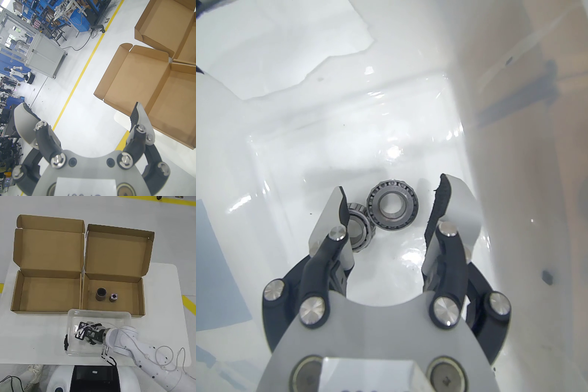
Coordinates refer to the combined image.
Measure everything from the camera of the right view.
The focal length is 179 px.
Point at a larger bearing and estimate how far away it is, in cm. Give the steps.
Pixel: (392, 205)
Opposite edges: (366, 205), (418, 205)
Apparent size = 418 - 366 = 52 px
True size ≈ 3.8 cm
Distance from the camera = focal length × true size / apparent size = 179 × 3.8 / 52 = 13.1 cm
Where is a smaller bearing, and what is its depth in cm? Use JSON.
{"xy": [357, 226], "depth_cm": 13.0}
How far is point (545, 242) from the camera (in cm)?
9.7
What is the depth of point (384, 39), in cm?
13.2
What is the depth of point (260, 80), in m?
0.133
